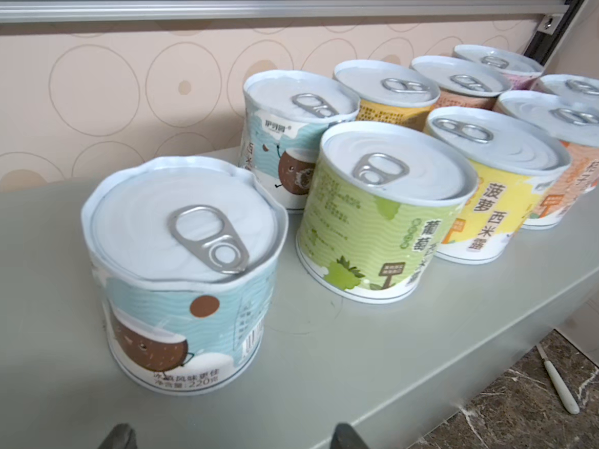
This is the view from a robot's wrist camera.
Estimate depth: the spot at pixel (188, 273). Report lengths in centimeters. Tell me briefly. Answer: I'd say 10.1 cm.
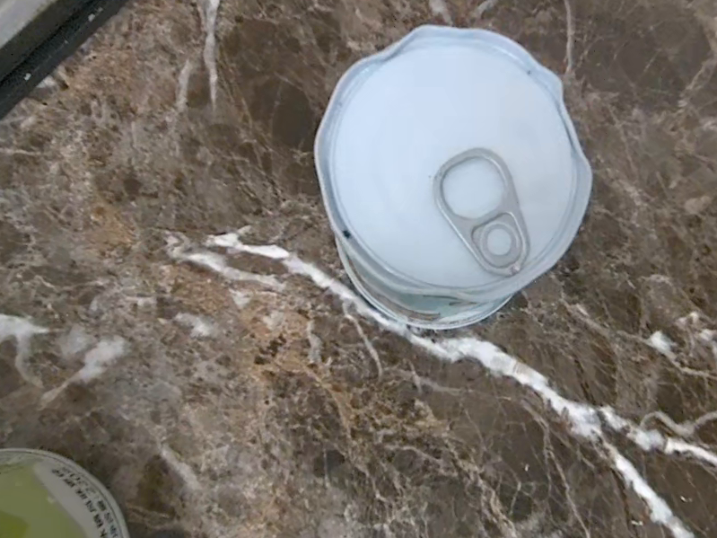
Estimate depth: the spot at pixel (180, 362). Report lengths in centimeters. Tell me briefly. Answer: I'd say 21.7 cm.
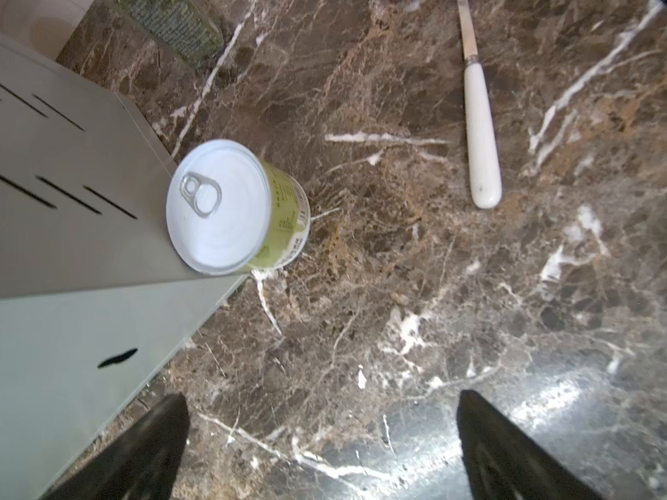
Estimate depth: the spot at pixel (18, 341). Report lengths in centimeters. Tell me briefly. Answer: I'd say 10.6 cm.
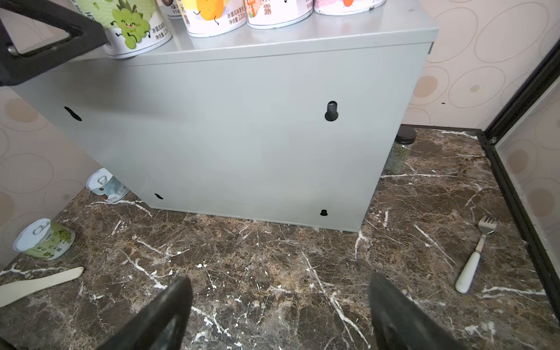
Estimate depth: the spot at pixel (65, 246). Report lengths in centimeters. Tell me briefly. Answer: I'd say 48.5 cm.
